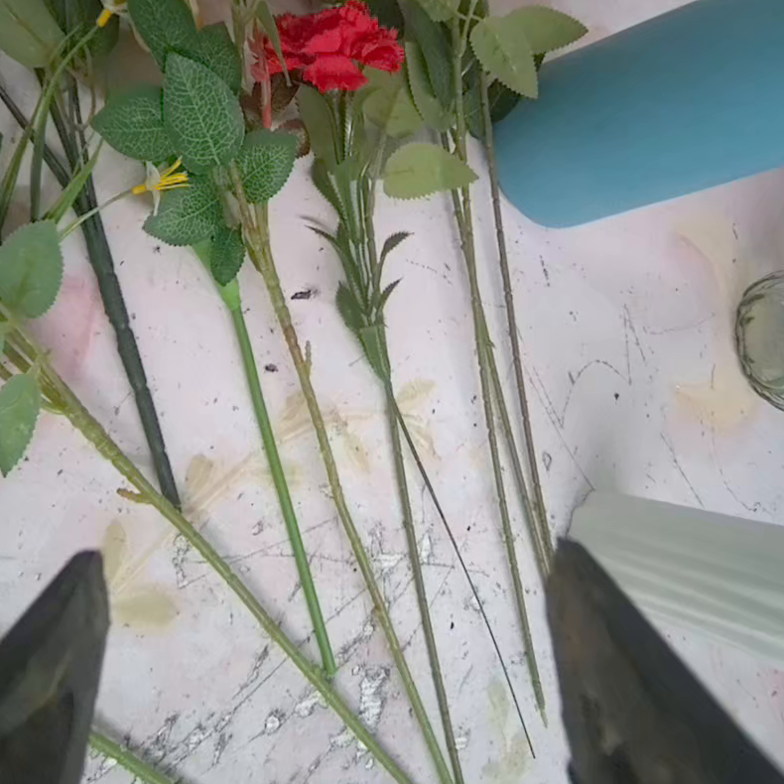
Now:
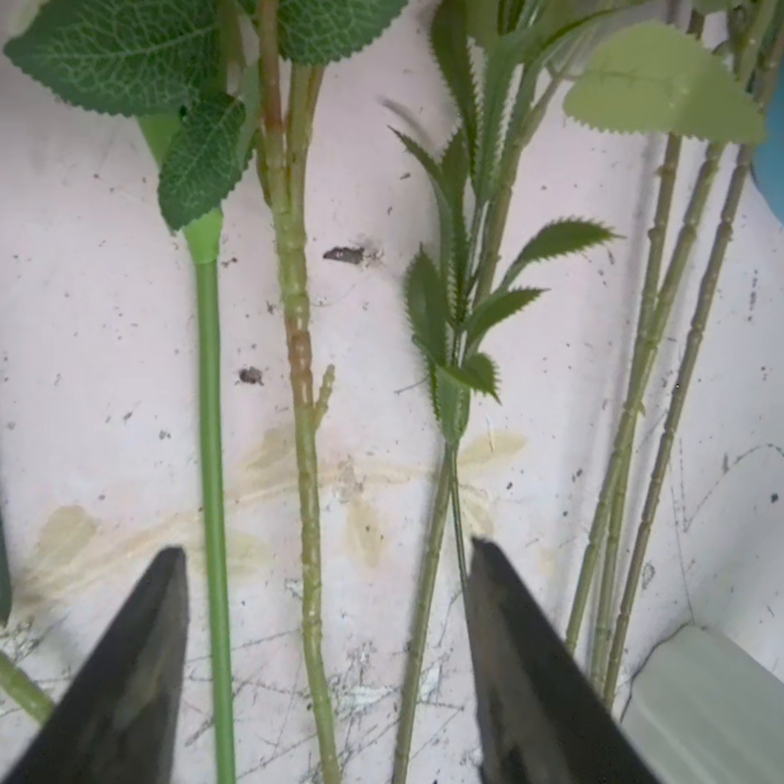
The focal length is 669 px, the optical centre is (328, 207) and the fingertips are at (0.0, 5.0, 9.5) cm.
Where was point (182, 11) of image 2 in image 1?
[204, 195]
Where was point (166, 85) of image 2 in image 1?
[203, 227]
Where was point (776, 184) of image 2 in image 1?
[526, 204]
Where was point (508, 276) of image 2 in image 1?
[385, 281]
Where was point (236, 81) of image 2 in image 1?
[231, 220]
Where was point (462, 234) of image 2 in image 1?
[356, 267]
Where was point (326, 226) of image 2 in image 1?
[289, 282]
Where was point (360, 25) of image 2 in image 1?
[277, 179]
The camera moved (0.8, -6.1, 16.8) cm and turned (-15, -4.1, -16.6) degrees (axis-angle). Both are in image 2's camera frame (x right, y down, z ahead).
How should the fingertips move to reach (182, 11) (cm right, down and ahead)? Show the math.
Same point in image 1: (204, 195)
Lens distortion: small
Corrected for the turn = (204, 195) rotated by (15, 4.1, 16.6) degrees = (283, -12)
Parallax in x = 283 - 182 = 101 px
Pixels from centre = 283 - 328 = -45 px
Depth = (focal length * move right - pixels from centre * move ahead) / parallax = (669 * 0.8 - (-45) * 16.8) / 101 = (535.2 - (-756)) / 101 = 1291.2 / 101 = 12.8 cm
Right of the camera ~ -2.8 cm
Down from the camera ~ -3.5 cm
From the fingertips = (right, down, depth) - fingertips = (-2.8, -3.5, 12.8) - (0.0, 5.0, 9.5) = (-2.8, -8.5, 3.3) cm
Between the fingers? no
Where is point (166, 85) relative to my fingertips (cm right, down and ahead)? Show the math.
Same point in image 1: (203, 227)
Lens distortion: small
Corrected for the turn = (203, 227) rotated by (15, 4.1, 16.6) degrees = (273, 21)
Parallax in x = 273 - 166 = 107 px
Pixels from centre = 273 - 328 = -55 px
Depth = (focal length * move right - pixels from centre * move ahead) / parallax = (669 * 0.8 - (-55) * 16.8) / 107 = (535.2 - (-924)) / 107 = 1459.2 / 107 = 13.6 cm
Right of the camera ~ -3.3 cm
Down from the camera ~ -2.3 cm
From the fingertips = (right, down, depth) - fingertips = (-3.3, -2.3, 13.6) - (0.0, 5.0, 9.5) = (-3.3, -7.3, 4.1) cm
Between the fingers? no
